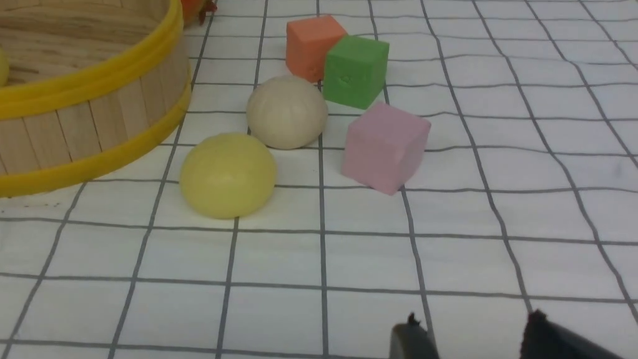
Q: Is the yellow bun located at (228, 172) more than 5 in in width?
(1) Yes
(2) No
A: (2) No
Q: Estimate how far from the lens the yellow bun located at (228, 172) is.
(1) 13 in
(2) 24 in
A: (1) 13 in
